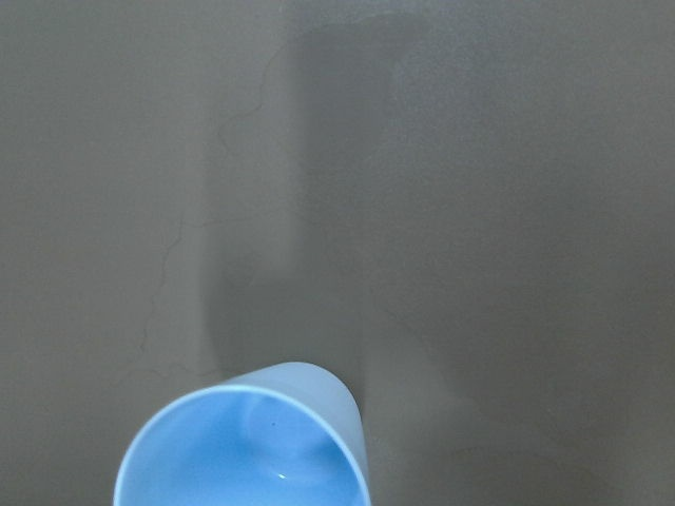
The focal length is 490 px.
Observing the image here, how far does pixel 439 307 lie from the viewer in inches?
8.65

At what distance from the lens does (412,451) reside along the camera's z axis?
220mm

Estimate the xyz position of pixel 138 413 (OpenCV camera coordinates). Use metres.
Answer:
(-0.095, 0.078, 0.236)

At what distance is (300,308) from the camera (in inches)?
8.95

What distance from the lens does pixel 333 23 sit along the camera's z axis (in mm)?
228

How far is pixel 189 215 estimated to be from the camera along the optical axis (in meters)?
0.235

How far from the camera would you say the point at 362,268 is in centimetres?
22.4

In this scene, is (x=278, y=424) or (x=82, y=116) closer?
(x=278, y=424)

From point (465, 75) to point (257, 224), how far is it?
0.117m

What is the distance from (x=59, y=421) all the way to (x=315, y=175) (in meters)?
0.175

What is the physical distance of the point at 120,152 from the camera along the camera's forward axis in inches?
9.44

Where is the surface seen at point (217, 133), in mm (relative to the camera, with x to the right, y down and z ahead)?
(-57, -57, 234)

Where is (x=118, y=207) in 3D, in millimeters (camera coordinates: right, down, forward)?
(-107, -22, 239)

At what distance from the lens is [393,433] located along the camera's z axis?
22.1 cm

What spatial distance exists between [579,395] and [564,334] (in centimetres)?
2.7

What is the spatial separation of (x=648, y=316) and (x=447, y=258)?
8.8cm

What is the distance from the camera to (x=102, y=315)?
0.785ft

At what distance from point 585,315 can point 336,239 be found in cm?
11.4

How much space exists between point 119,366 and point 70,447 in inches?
1.89
